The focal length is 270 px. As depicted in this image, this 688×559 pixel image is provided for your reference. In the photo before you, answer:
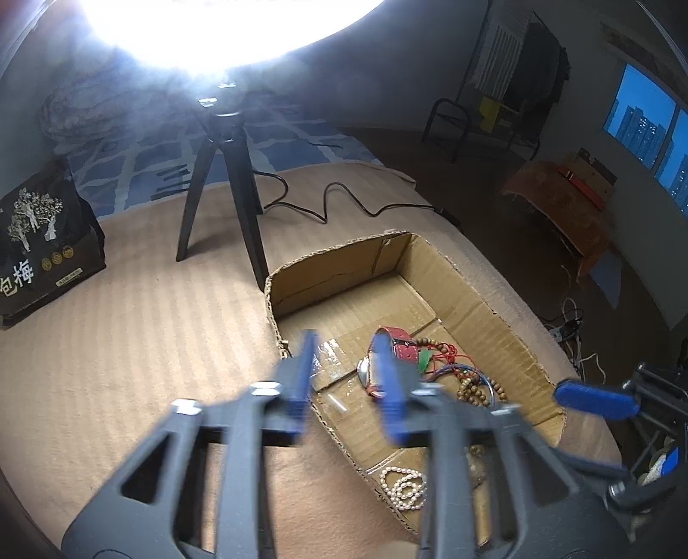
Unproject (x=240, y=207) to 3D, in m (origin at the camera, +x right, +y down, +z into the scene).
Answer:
(-0.095, -0.058, 0.224)

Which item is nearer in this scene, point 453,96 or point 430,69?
point 430,69

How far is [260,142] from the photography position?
53.6 cm

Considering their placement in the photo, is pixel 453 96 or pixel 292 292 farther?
pixel 453 96

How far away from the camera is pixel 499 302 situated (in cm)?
32.0

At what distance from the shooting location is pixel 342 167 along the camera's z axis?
47.6 cm

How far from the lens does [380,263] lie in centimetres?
28.4

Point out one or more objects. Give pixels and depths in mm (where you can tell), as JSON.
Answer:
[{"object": "black tripod", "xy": [244, 194], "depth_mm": 219}, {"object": "window", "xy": [645, 128]}, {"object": "tan striped bedcover", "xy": [128, 344], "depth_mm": 190}, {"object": "white pearl strand", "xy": [404, 488]}, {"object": "open cardboard box", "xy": [473, 301], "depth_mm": 236}, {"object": "glaring ring light", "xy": [224, 30]}]

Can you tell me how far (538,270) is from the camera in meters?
1.002

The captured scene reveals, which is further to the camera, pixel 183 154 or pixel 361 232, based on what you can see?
pixel 183 154

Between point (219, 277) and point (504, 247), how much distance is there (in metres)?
1.185

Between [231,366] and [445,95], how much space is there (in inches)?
89.34

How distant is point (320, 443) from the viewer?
17.7 centimetres

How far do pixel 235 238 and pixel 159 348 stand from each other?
0.540 ft

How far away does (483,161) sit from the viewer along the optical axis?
1.865 m

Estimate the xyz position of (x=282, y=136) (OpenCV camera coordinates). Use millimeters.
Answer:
(-152, -334, 581)

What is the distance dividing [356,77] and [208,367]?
175.6cm

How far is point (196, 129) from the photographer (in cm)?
56.7
